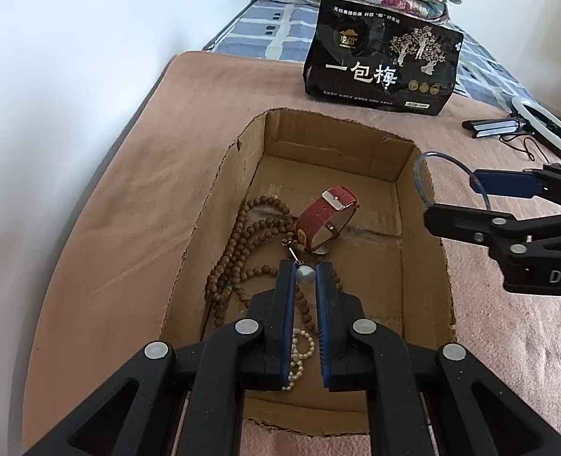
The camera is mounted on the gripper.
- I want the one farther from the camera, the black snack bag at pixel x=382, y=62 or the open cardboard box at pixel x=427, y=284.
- The black snack bag
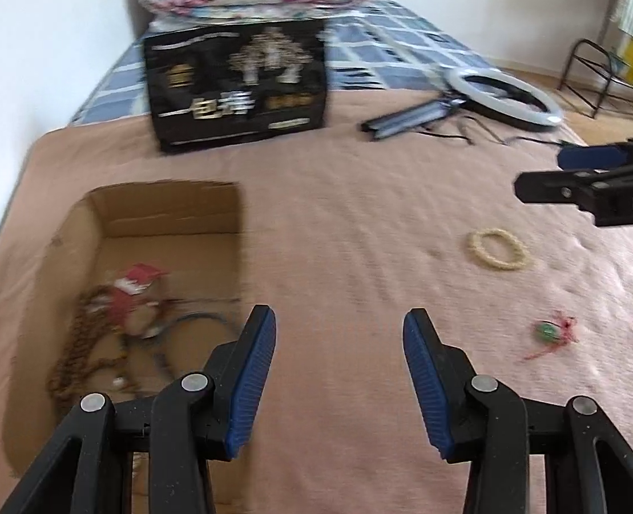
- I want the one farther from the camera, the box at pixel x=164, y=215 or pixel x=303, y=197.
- Pixel x=303, y=197
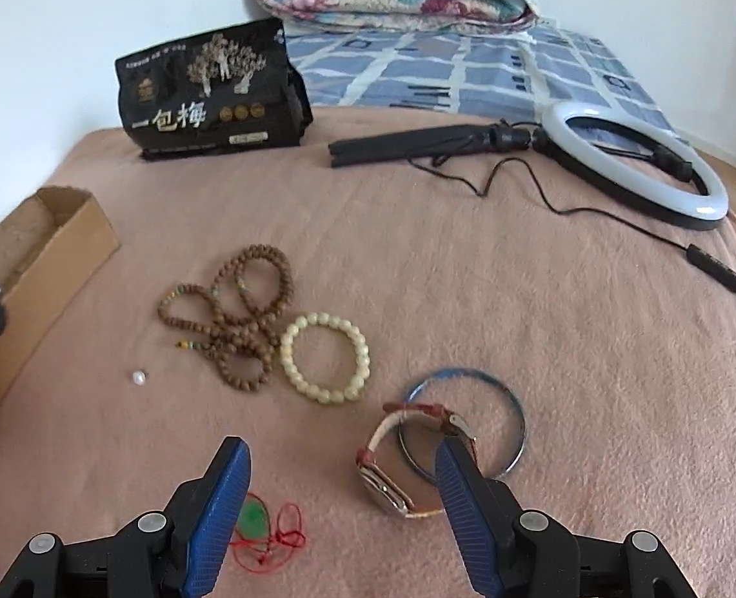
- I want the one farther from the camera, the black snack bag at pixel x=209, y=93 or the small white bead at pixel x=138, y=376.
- The black snack bag
